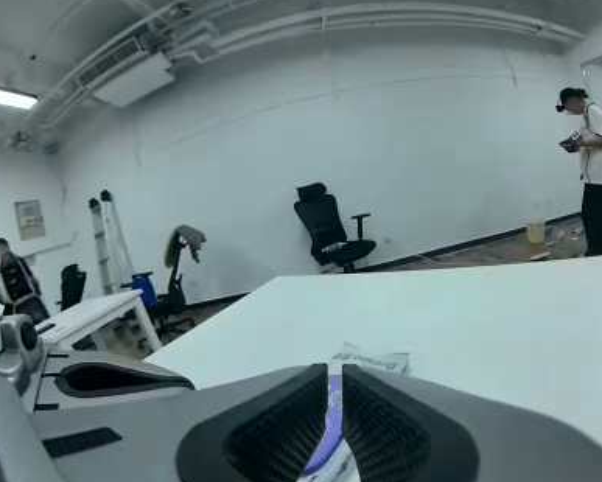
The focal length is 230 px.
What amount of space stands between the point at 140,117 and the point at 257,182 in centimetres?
183.1

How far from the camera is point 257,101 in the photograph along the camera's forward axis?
2405mm

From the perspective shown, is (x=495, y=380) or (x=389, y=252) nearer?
(x=495, y=380)

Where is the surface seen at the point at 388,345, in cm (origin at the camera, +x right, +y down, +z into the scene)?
(13.1, 16.2, 32.4)

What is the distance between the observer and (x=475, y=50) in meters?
1.970

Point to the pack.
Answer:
(369, 361)

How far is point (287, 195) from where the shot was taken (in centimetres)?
255.8

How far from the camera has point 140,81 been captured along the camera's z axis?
2.075 meters

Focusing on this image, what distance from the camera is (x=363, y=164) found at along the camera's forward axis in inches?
95.14

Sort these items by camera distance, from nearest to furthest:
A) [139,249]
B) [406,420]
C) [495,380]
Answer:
[406,420]
[495,380]
[139,249]

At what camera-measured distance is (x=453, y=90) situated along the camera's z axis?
2.125 meters

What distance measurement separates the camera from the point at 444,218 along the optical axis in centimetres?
243.1

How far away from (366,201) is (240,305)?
2148mm

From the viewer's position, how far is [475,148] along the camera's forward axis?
221.7 centimetres

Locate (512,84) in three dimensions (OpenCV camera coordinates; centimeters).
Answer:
(263.0, -207.0, 197.0)

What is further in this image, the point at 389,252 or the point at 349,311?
the point at 389,252

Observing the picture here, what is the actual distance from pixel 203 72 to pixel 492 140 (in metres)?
3.560

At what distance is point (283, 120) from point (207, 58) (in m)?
1.053
